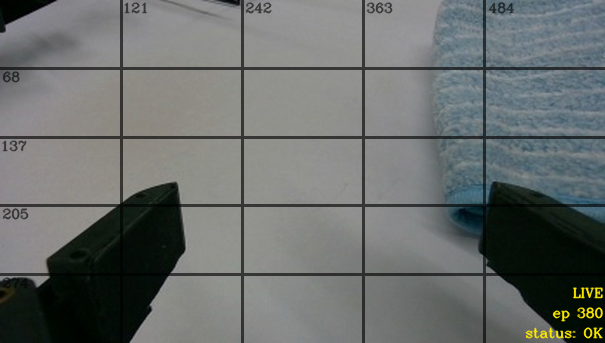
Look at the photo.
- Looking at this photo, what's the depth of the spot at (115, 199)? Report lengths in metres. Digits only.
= 0.193
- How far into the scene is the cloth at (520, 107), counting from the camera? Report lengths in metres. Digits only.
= 0.145
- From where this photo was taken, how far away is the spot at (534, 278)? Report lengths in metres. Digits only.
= 0.072
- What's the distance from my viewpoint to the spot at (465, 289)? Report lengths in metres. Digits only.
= 0.120
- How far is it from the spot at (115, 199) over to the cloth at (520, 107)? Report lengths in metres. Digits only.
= 0.229
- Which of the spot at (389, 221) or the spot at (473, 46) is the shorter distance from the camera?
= spot at (389, 221)
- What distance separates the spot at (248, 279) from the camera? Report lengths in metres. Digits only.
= 0.142
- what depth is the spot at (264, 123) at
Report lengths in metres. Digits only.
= 0.207
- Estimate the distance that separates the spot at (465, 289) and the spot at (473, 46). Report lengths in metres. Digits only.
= 0.127
